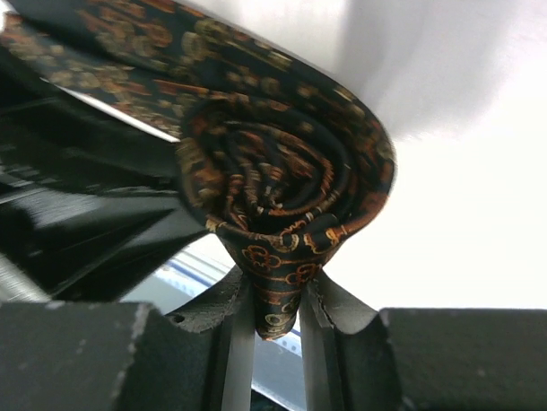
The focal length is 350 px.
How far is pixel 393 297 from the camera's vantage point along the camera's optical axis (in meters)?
0.240

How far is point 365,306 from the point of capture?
0.086 meters

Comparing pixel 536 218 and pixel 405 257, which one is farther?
pixel 405 257

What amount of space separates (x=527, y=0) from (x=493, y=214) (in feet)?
0.282

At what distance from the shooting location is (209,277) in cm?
36.2

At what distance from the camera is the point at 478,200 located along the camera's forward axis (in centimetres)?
14.6

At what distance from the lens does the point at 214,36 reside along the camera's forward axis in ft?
0.495

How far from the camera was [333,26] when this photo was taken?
0.125m

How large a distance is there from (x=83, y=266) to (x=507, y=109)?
0.165m

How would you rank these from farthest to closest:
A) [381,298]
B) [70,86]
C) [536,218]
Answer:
[381,298]
[70,86]
[536,218]

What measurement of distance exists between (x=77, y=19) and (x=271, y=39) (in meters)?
0.098

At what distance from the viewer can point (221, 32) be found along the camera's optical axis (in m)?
0.148

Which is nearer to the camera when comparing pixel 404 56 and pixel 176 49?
pixel 404 56

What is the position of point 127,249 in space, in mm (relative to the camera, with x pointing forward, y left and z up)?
(148, 62, -19)

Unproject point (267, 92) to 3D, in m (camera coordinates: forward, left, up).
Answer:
(0.156, 0.002, 0.050)

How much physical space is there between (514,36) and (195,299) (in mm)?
119

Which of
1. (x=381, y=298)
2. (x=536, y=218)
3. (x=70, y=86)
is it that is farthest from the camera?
(x=381, y=298)

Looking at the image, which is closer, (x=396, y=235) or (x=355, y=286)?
(x=396, y=235)

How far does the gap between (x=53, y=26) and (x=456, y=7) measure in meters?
0.181

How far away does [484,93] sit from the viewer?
0.114 m

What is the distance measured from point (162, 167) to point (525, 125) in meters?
0.137

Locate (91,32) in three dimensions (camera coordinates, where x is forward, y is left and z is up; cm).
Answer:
(17.0, 9.0, 8.5)

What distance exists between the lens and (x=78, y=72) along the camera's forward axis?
0.592ft
